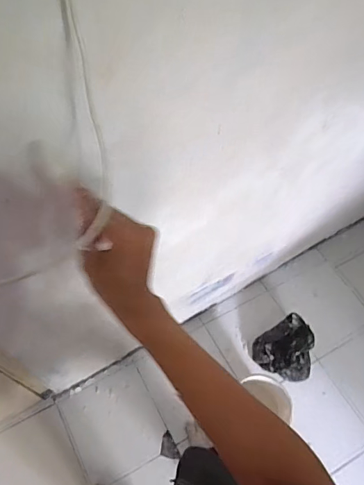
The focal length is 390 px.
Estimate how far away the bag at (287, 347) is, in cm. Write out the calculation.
Opposite edges: (291, 312), (291, 382)
Physical size ≈ 24.6 cm
Size in the image = 382 - 312 = 70 px
Depth = focal length × physical size / size in the image = 390 × 24.6 / 70 = 137.1 cm
